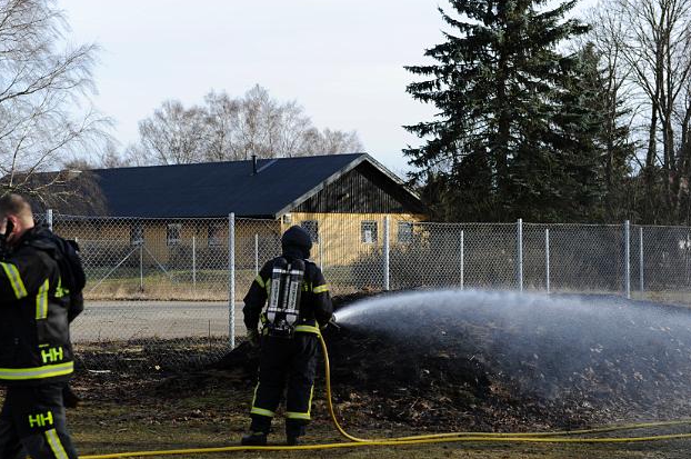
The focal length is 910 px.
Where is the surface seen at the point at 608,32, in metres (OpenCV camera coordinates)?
(9.85, -7.37, 34.71)

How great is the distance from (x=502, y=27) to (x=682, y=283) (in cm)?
1375

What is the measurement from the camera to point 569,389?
9418mm

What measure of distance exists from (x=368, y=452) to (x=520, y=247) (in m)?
9.64

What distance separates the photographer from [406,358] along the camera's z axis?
9.47 meters

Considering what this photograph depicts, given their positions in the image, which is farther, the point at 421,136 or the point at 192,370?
the point at 421,136

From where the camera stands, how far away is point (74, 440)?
24.2 feet

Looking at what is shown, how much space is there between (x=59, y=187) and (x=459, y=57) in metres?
14.5

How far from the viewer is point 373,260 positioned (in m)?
21.2

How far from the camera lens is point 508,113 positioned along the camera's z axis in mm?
31172

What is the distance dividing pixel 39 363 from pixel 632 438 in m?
5.33

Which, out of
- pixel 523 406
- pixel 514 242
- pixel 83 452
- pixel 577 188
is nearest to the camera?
pixel 83 452

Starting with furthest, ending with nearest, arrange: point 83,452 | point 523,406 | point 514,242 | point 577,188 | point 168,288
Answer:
point 577,188
point 168,288
point 514,242
point 523,406
point 83,452

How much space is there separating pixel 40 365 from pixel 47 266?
500mm

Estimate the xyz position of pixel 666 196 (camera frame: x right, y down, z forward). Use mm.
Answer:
(11757, -1217, 33893)

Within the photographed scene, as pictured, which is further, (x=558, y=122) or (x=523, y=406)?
(x=558, y=122)

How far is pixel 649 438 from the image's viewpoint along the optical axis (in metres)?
7.89

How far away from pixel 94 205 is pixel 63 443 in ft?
104

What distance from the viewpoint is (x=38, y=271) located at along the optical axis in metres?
4.53

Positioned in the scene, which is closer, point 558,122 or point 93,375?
point 93,375

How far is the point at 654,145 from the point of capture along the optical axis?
35282 millimetres

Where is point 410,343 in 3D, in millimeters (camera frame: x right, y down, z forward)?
(702, 1237, 9849)

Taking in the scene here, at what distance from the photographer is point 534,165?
31.1m
